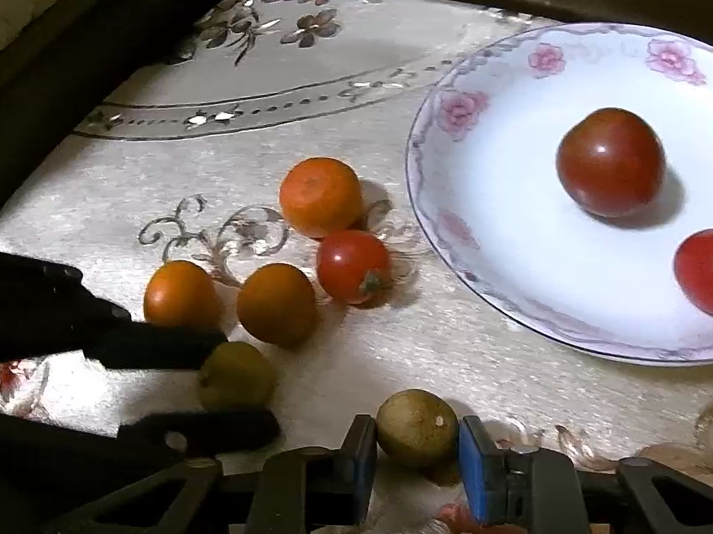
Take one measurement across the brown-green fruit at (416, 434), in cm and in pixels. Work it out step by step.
Physical size ~ 2.3 cm
Edges: (416, 389), (416, 467)
Apparent size = 467 - 389 = 78 px
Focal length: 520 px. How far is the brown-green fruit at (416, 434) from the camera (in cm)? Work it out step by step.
Distance from the camera = focal length * physical size / apparent size = 520 * 2.3 / 78 = 15.3 cm
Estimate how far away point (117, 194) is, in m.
0.263
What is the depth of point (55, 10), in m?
0.270
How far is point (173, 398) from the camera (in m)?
0.194
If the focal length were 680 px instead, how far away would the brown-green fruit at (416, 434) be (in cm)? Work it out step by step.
Distance from the camera = focal length * physical size / apparent size = 680 * 2.3 / 78 = 20.1 cm
